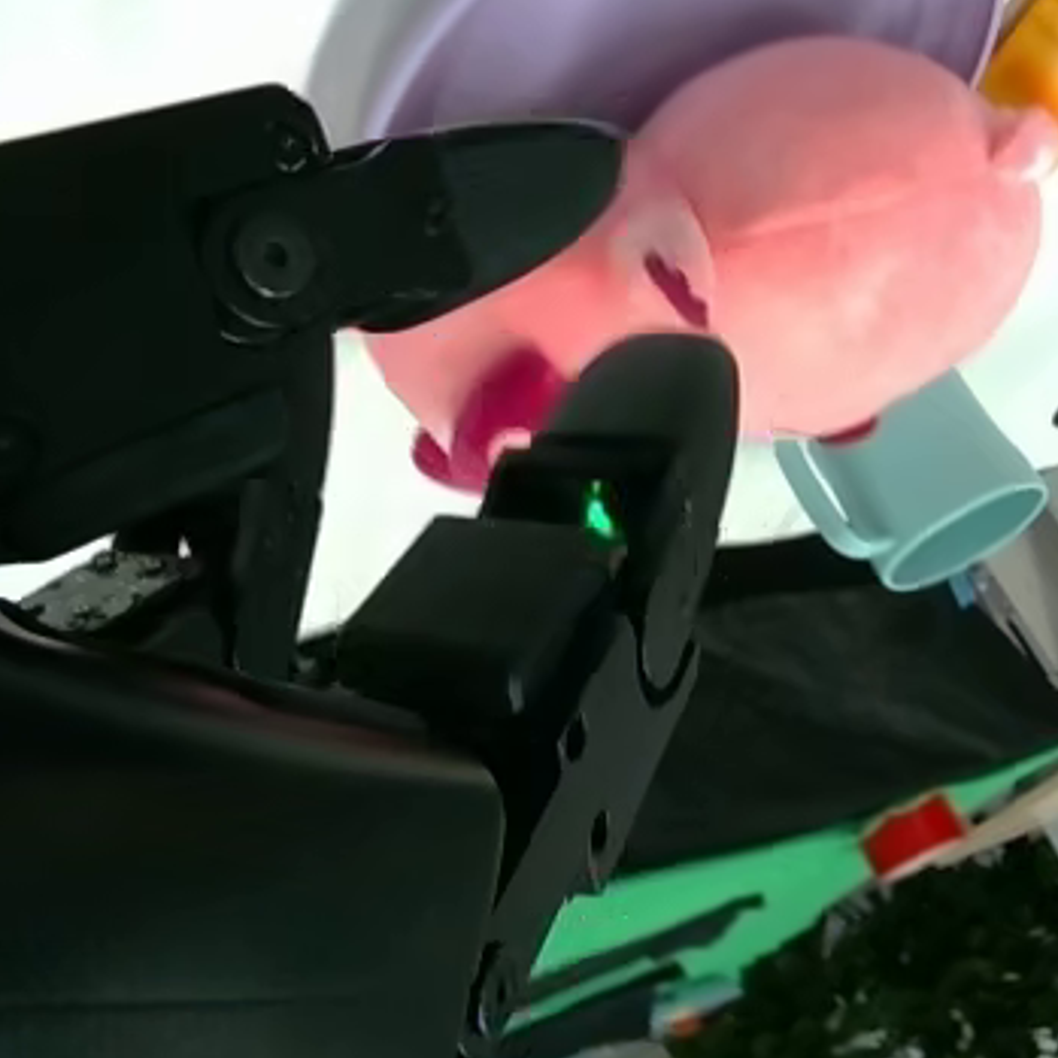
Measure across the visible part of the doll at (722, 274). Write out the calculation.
Real span ≈ 9.3 cm
Edges: (631, 137), (829, 435)
Span in pixels = √((829 − 631)² + (435 − 137)²) = 358 px
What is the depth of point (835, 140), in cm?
27.6
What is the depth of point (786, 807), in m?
0.947
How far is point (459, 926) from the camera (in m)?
0.083
